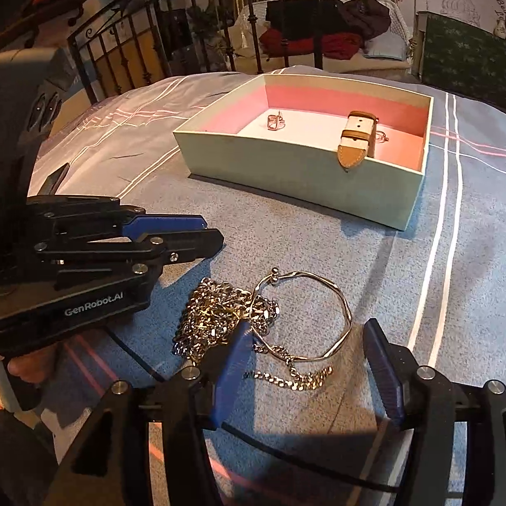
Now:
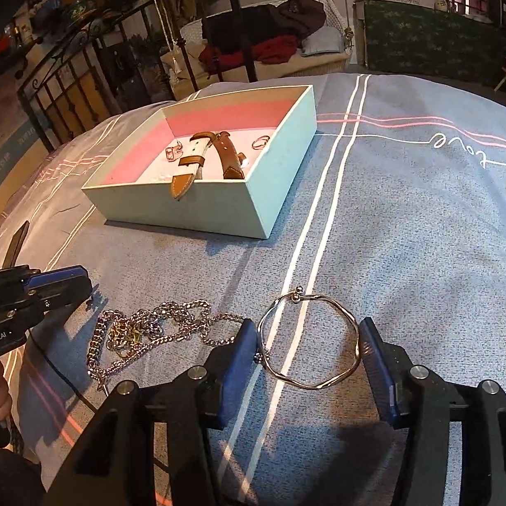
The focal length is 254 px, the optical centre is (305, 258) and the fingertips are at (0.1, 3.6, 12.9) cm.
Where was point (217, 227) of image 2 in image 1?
[354, 207]
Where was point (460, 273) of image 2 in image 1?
out of view
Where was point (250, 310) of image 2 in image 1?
[397, 294]
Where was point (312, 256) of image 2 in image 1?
[446, 253]
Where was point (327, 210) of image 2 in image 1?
[453, 216]
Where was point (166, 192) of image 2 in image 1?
[328, 159]
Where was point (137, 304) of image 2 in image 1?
[256, 272]
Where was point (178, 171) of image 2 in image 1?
[342, 142]
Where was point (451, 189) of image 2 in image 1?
out of view
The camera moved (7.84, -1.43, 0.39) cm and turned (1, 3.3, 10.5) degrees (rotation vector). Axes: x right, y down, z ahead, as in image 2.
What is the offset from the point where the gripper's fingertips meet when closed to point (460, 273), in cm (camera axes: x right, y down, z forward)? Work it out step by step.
In image 1: out of view, so can't triangulate
Estimated depth ≈ 12.8 cm
Right of the camera ≈ 9.0 cm
Down from the camera ≈ 0.9 cm
From the fingertips = (right, down, depth) - fingertips = (9.0, 0.9, 12.8) - (0.1, 3.6, 12.9) = (8.9, -2.7, -0.1) cm
If I closed now, would that point be between the fingertips? no
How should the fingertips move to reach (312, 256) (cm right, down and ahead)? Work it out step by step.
In image 1: (446, 253)
Lens distortion: too large to triangulate
Estimated depth ≈ 14.9 cm
Right of the camera = (x - centre x) * depth / focal length = (312 - 305) * 14.9 / 254 = 0.4 cm
Down from the camera = (y - centre y) * depth / focal length = (256 - 258) * 14.9 / 254 = -0.1 cm
From the fingertips = (right, down, depth) - fingertips = (0.4, -0.1, 14.9) - (0.1, 3.6, 12.9) = (0.3, -3.7, 2.0) cm
If I closed now, would that point be between the fingertips? no
